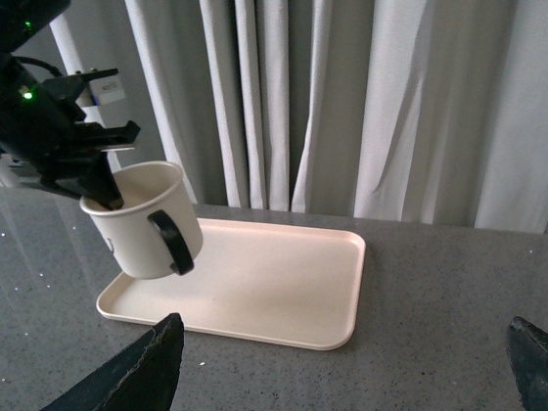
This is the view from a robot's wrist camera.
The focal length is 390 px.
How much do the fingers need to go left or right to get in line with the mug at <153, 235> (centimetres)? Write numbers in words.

left by fifteen centimetres

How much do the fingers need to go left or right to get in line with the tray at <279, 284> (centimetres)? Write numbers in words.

left by five centimetres

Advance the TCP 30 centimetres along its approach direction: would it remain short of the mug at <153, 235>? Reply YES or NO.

NO

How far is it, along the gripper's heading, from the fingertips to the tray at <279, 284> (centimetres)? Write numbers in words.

thirty-three centimetres

